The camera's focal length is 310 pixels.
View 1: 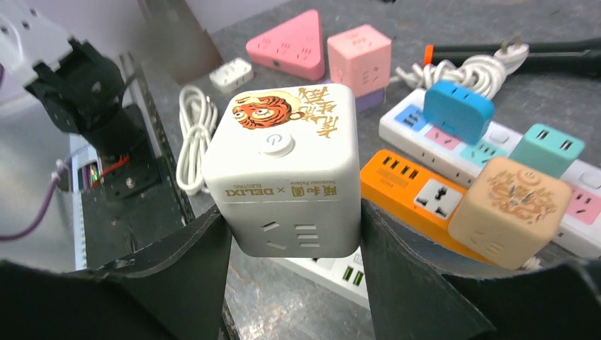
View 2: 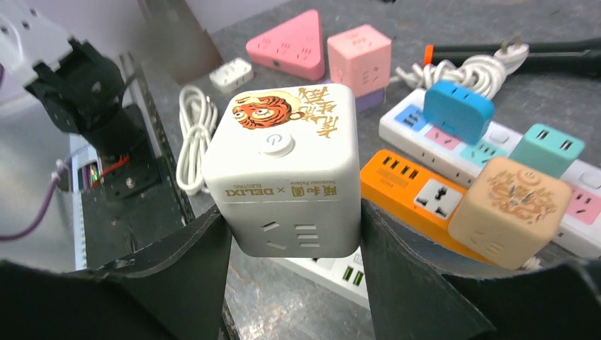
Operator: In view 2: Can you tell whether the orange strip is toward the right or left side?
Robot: right
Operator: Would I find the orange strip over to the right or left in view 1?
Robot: right
